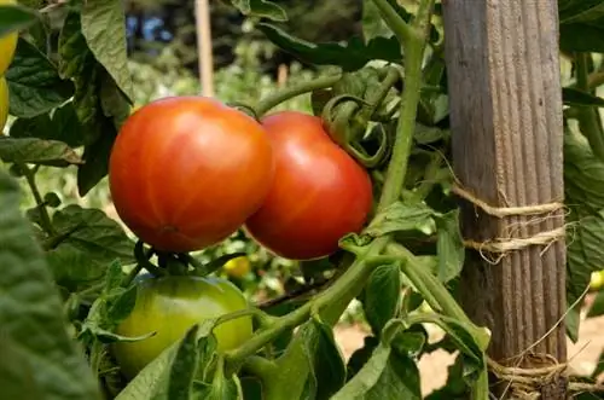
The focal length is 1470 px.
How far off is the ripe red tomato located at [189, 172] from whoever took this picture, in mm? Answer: 633 mm
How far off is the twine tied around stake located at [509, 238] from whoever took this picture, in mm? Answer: 678 mm
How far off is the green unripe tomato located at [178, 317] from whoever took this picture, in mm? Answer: 646 mm
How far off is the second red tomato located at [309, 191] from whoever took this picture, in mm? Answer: 676 mm
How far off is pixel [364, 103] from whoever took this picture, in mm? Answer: 711 mm
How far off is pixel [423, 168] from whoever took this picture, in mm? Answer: 730 mm
